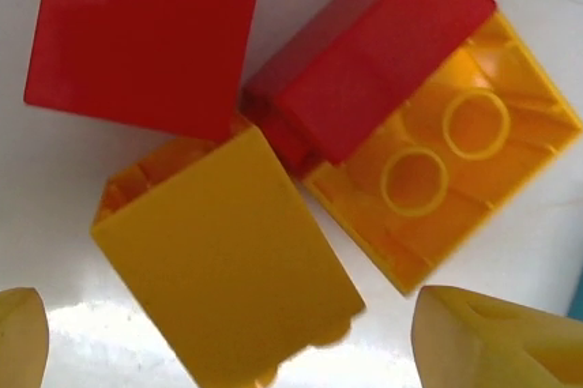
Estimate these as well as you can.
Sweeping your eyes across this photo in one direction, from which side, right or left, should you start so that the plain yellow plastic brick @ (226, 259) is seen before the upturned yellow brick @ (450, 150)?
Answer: left
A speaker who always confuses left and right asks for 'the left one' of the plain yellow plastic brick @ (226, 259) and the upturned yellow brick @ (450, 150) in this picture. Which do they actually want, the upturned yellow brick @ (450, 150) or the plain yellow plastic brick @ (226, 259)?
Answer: the upturned yellow brick
